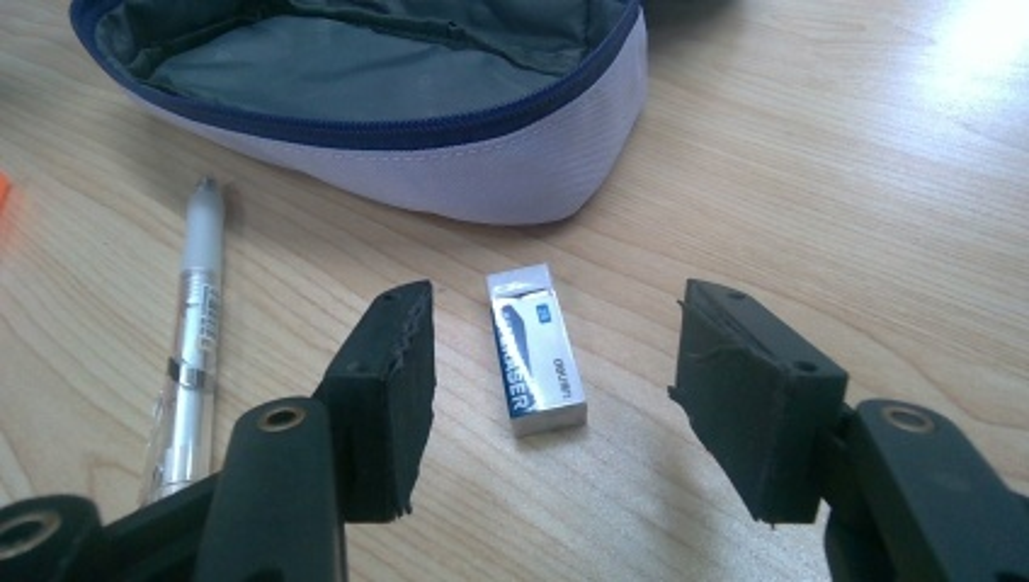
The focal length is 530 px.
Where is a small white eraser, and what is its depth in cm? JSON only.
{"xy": [535, 347], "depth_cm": 12.8}
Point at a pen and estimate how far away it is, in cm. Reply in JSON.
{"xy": [195, 340], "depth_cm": 14.4}
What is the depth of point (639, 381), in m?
0.132
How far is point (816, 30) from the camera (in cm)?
21.9
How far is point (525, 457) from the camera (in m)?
0.124
